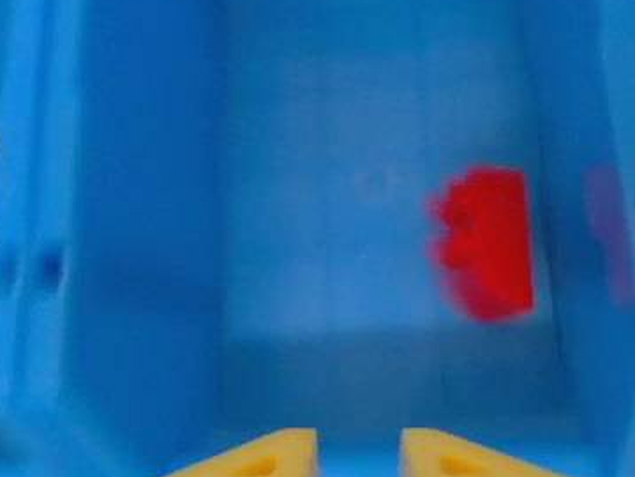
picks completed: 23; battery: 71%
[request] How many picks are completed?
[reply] 23 picks have been completed.
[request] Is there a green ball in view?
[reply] No, there isn't one.
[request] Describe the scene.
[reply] The camera looks down into a blue container with a blurry red block-like object lying toward the right side. A faint reddish reflection shows on the right wall. Two yellow gripper tips poke in at the bottom edge.
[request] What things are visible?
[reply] A blue bin, a red block-like object and two yellow gripper fingertips are visible.
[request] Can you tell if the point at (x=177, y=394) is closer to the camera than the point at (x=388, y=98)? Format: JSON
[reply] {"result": true}
